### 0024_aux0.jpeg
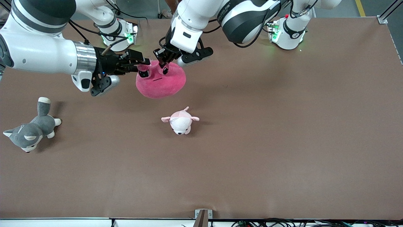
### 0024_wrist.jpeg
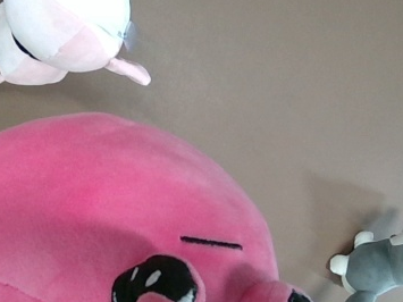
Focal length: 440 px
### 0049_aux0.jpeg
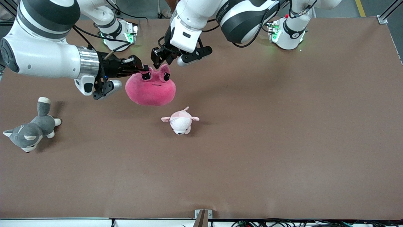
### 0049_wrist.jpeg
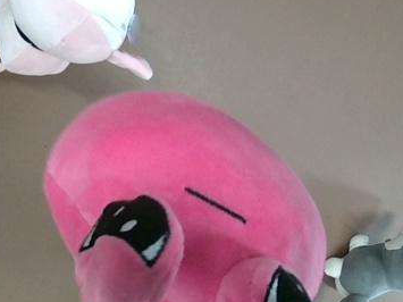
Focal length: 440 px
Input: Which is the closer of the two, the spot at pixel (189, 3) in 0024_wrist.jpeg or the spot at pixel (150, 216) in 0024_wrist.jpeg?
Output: the spot at pixel (150, 216) in 0024_wrist.jpeg
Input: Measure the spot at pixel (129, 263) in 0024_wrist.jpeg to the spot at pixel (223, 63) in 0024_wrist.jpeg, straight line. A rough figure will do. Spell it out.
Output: forty-seven centimetres
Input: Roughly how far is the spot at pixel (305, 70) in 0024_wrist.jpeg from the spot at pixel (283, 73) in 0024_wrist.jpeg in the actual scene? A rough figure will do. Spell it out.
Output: four centimetres
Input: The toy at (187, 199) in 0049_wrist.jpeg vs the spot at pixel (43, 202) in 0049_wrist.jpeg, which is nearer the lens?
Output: the toy at (187, 199) in 0049_wrist.jpeg
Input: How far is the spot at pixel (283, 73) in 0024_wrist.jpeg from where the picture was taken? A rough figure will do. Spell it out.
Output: sixty-six centimetres
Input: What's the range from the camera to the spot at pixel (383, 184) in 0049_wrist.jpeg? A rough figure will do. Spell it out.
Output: eighty-five centimetres
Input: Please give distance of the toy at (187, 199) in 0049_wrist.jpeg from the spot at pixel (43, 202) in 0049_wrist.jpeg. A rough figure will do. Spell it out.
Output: thirty-seven centimetres
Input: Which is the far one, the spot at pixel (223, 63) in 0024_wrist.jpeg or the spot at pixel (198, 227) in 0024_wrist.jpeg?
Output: the spot at pixel (223, 63) in 0024_wrist.jpeg
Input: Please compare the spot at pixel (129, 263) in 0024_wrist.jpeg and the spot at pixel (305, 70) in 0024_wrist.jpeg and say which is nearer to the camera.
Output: the spot at pixel (129, 263) in 0024_wrist.jpeg
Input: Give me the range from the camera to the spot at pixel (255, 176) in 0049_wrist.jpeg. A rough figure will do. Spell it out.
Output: twenty-five centimetres
